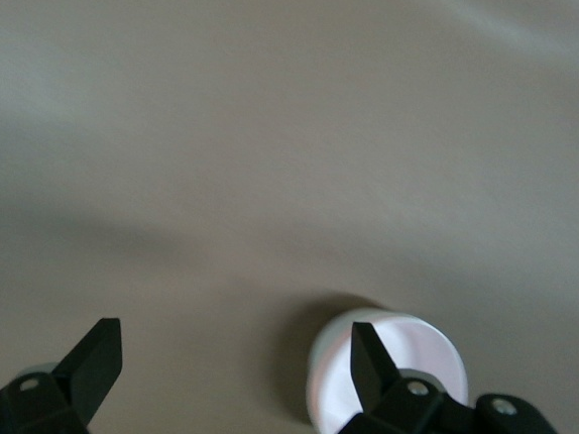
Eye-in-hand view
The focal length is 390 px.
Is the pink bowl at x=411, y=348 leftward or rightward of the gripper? right
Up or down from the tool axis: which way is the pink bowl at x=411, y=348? down
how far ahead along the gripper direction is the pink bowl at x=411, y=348 5.5 in
